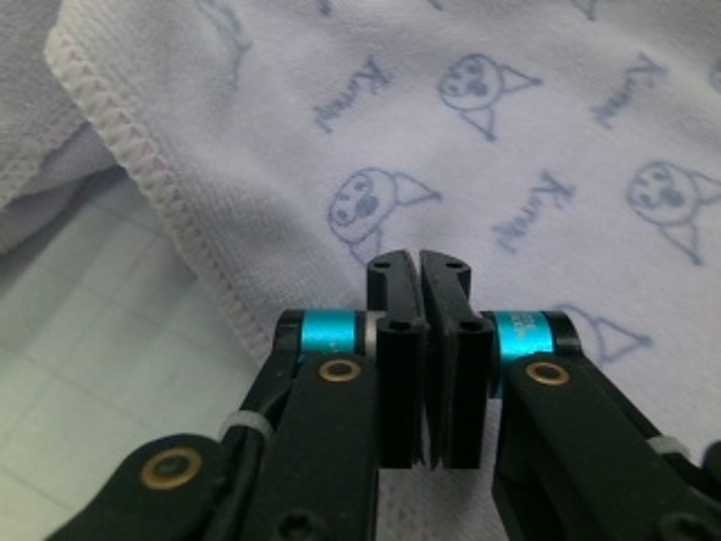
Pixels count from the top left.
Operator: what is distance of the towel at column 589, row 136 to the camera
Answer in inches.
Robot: Somewhere near 5.8 inches.
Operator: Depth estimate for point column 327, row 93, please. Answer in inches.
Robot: 5.8 inches from the camera.
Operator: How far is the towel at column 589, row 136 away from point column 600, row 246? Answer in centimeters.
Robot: It comes to 3.9 centimeters.
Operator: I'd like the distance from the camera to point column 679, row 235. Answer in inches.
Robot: It's about 5.1 inches away.
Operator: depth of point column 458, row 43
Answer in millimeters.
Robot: Close to 153 millimeters.
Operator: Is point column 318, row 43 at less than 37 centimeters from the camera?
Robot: yes
